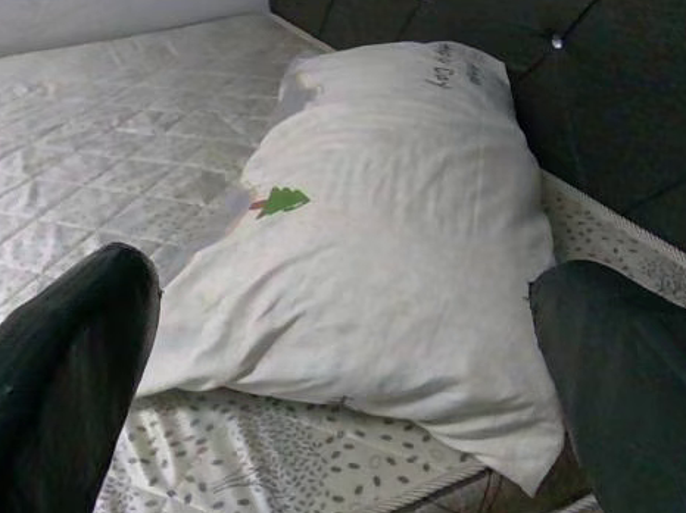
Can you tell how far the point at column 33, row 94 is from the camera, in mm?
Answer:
1093 millimetres from the camera.
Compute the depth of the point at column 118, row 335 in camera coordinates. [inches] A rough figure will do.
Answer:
Maybe 3 inches.
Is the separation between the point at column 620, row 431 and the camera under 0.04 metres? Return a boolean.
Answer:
false
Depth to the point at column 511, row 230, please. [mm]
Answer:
About 517 millimetres from the camera.
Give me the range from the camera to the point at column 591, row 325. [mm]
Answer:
Somewhere near 89 millimetres.
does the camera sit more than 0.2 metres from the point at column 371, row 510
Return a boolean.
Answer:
true
